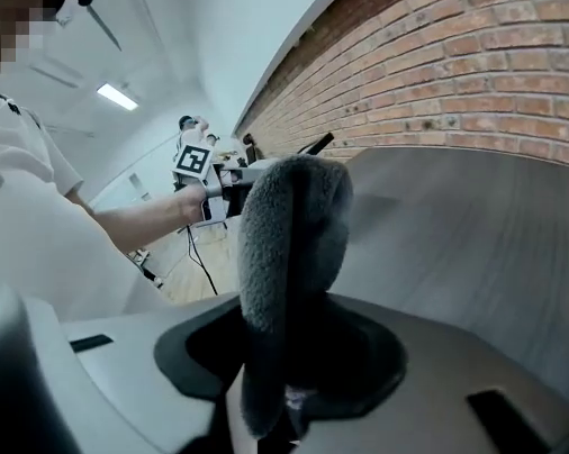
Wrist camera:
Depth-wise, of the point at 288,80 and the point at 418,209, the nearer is the point at 418,209.
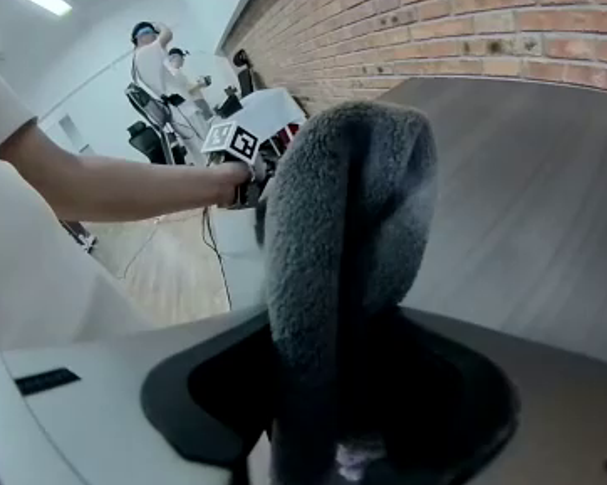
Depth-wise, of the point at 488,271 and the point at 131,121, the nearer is the point at 488,271.
